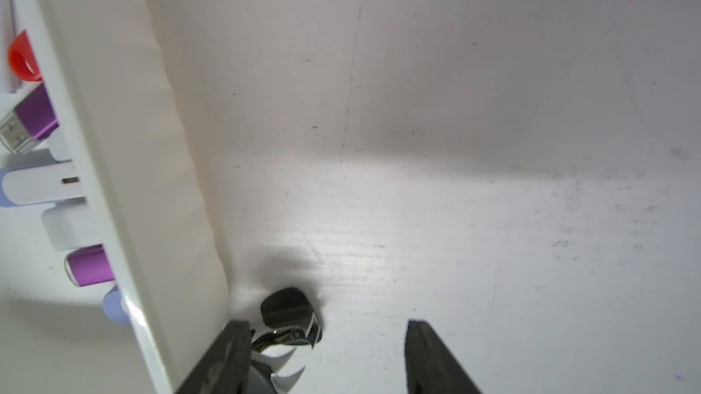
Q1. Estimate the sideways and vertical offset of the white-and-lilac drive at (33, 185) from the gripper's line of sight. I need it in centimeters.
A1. 13.2 left / 0.6 up

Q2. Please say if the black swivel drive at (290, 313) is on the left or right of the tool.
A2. left

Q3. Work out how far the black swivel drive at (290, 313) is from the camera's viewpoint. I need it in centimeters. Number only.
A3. 15.5

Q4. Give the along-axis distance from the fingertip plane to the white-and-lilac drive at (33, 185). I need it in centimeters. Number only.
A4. 6.7

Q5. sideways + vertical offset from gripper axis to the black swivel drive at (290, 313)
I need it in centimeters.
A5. 1.3 left / 4.5 down

